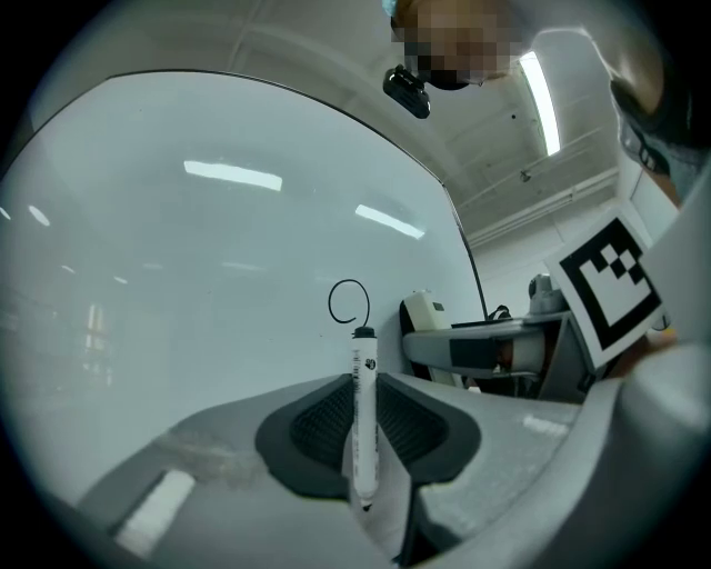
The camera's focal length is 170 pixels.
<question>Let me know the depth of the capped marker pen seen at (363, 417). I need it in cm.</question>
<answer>9.7 centimetres</answer>
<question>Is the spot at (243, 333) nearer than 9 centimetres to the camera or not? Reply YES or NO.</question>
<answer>NO</answer>
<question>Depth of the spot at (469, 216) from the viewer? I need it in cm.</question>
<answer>270.2 centimetres</answer>
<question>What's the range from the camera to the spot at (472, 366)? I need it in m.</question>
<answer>0.087 metres</answer>
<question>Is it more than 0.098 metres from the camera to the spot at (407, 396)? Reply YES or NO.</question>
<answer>NO</answer>
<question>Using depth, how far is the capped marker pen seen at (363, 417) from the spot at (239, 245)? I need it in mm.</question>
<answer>169 millimetres</answer>
